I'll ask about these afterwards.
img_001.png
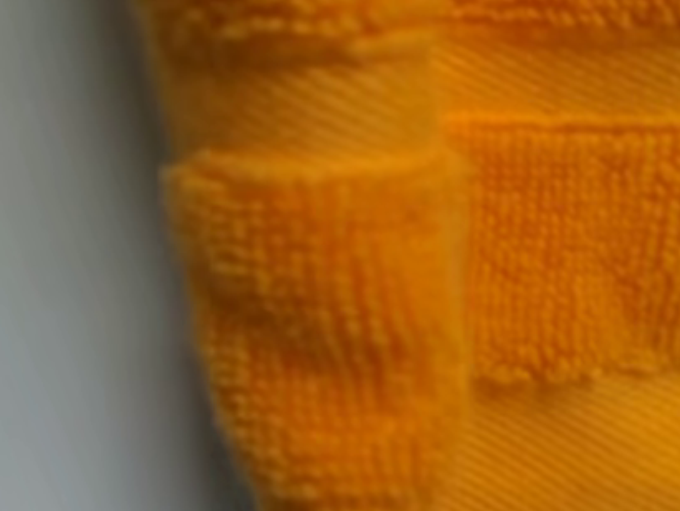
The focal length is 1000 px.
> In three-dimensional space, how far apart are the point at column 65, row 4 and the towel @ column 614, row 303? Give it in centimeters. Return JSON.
{"result_cm": 7.0}
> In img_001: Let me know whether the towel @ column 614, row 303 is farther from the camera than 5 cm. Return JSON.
{"result": true}
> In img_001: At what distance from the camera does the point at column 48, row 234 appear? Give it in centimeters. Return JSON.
{"result_cm": 11.6}
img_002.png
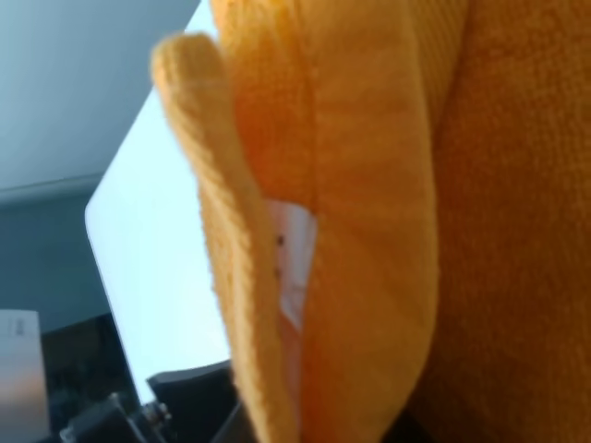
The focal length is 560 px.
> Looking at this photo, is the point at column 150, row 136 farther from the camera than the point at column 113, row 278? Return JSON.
{"result": false}
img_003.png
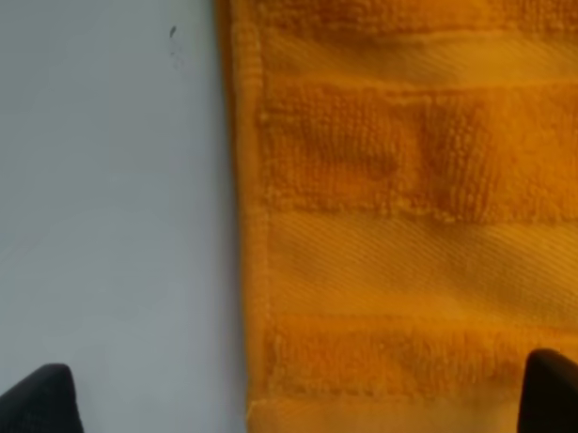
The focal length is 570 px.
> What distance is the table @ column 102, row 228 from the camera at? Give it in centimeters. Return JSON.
{"result_cm": 13.8}
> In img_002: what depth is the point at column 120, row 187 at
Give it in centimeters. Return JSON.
{"result_cm": 40.4}
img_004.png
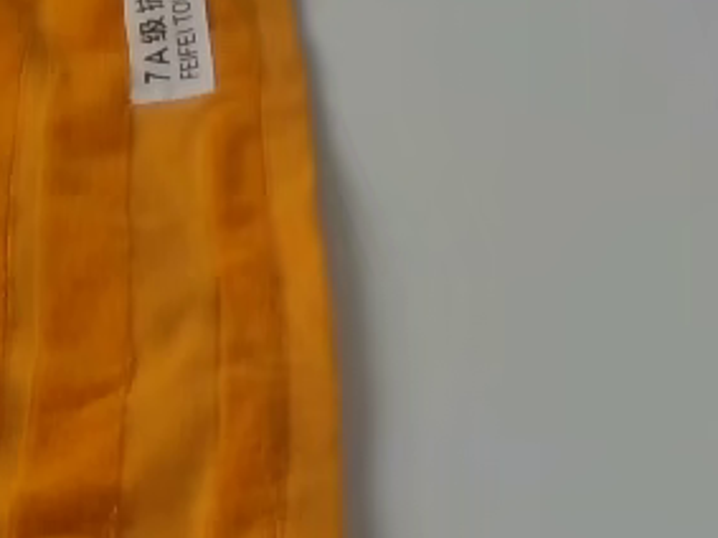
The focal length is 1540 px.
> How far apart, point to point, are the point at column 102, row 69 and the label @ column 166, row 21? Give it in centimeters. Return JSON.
{"result_cm": 3.0}
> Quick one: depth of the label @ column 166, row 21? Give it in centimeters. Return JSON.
{"result_cm": 52.0}
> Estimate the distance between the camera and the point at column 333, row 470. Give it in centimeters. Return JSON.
{"result_cm": 41.4}
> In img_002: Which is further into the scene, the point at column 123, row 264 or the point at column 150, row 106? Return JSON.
{"result": "point at column 123, row 264"}
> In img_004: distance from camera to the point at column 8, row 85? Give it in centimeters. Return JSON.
{"result_cm": 50.2}
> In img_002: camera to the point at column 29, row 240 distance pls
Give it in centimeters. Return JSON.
{"result_cm": 80.2}
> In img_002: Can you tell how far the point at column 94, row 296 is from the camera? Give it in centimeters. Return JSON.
{"result_cm": 88.2}
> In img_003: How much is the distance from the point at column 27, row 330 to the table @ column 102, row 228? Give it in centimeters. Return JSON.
{"result_cm": 3.7}
